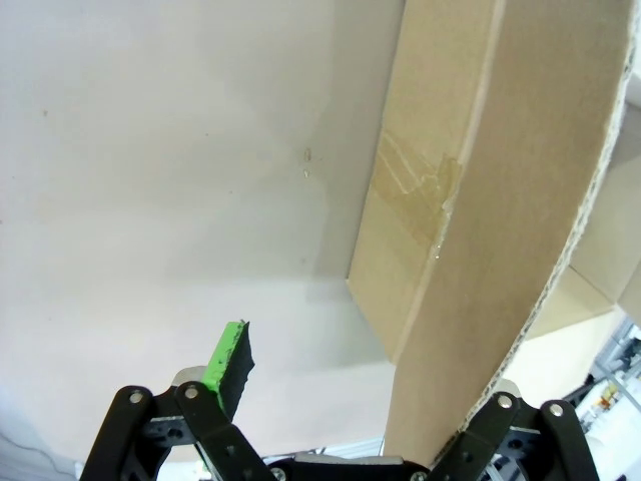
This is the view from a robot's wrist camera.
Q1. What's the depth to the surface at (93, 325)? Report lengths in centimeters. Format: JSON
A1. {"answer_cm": 27.3}

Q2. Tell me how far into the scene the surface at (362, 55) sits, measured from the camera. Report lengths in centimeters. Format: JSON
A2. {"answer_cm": 23.1}

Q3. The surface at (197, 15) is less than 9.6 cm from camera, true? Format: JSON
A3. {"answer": false}

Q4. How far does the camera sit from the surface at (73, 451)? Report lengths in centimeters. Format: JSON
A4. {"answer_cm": 35.0}

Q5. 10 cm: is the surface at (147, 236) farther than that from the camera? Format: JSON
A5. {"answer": true}

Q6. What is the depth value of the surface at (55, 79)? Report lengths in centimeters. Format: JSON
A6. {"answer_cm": 17.5}

